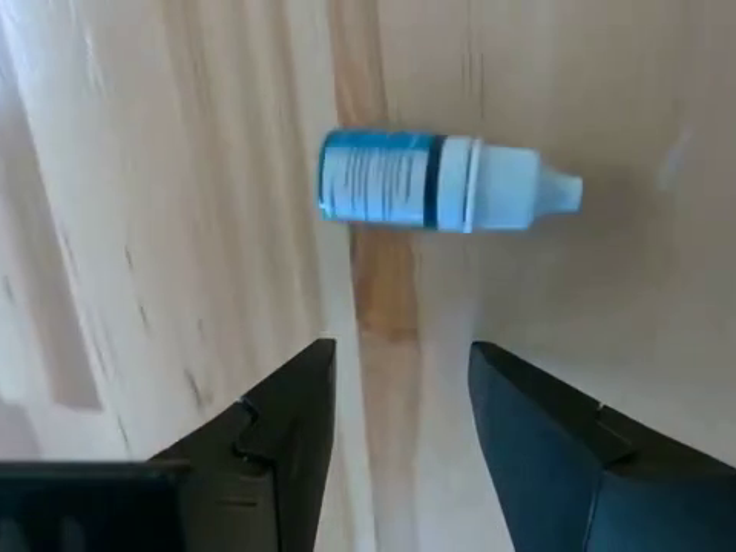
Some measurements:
The camera sees the spot at pixel x=388, y=42 at a depth of 98 millimetres.
From the viewpoint of this photo, the spot at pixel x=480, y=503 is 124 millimetres away.
The picture puts the spot at pixel x=364, y=105 at a depth of 103 millimetres.
The Euclidean distance from the spot at pixel x=575, y=489 to the spot at pixel x=614, y=436 measures 9 millimetres.
In this image, the depth of the spot at pixel x=440, y=233 is roughly 107 millimetres.
